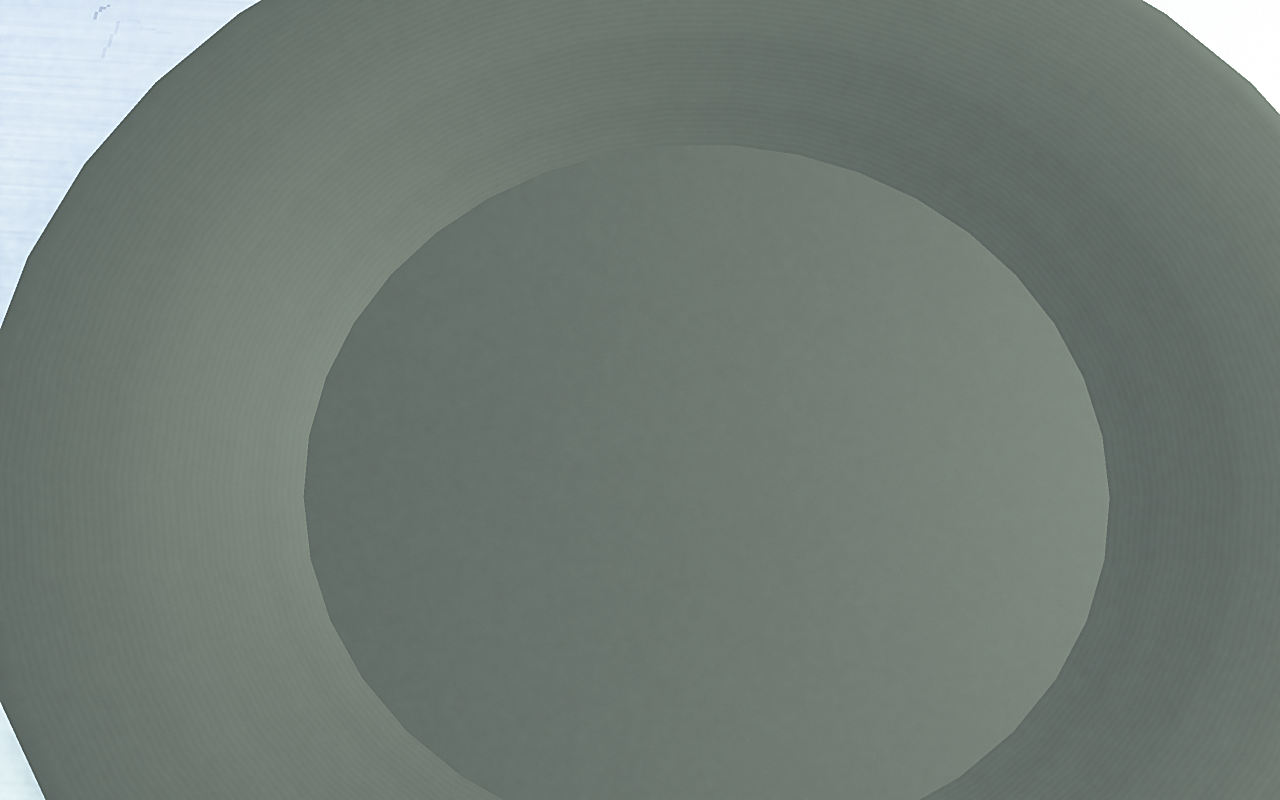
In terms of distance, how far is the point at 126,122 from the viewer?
33.6 centimetres

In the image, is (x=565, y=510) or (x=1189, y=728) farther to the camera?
(x=565, y=510)

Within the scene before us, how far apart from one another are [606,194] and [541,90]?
20 mm

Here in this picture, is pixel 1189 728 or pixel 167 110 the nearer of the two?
pixel 1189 728

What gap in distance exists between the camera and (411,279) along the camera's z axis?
33.9 centimetres

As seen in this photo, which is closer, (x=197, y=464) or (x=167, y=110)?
(x=197, y=464)

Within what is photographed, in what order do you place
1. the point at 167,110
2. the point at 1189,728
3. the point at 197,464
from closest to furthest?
the point at 1189,728
the point at 197,464
the point at 167,110

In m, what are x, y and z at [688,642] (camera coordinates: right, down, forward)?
(0.007, 0.033, 0.309)

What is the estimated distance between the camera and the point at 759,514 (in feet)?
1.046

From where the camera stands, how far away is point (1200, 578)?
0.308 m

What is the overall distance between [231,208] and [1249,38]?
0.543 ft

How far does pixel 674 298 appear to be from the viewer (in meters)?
0.337

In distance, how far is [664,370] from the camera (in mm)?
331

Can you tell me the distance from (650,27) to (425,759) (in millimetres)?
123

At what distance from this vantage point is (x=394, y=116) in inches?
13.64

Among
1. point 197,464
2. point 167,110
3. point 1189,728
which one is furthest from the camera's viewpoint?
point 167,110

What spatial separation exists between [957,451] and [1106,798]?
57 mm

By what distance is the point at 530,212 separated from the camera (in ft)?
1.133

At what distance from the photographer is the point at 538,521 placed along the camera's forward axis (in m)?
0.318

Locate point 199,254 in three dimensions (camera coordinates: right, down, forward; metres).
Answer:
(-0.064, -0.021, 0.331)

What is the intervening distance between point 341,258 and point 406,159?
0.063ft

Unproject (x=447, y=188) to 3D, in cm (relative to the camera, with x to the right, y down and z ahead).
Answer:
(-2.9, -3.2, 34.6)

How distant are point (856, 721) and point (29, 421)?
0.394 feet
